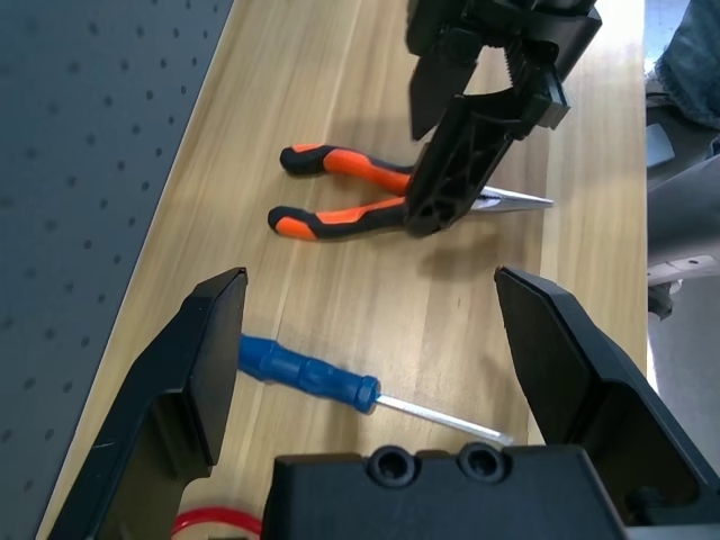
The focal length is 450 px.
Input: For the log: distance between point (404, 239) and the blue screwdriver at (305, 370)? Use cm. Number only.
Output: 9.8
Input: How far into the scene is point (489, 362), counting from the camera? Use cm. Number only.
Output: 24.2
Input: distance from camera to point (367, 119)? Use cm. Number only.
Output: 29.8
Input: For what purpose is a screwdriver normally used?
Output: Tightening or loosening screws.
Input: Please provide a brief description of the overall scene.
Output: The photo looks down on a light wooden work surface bordered on the left by a grey panel with small holes. A pair of orange and black pliers and a blue-handled screwdriver lie on the surface, with part of a curved red object visible at the bottom. Black gripper parts appear at the lower edge and at the top of the view.
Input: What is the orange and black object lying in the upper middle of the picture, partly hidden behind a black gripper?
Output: It is a pair of pliers with pointed metal jaws.
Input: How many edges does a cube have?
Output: Twelve edges.
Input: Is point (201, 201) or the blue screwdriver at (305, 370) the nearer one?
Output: blue screwdriver at (305, 370)
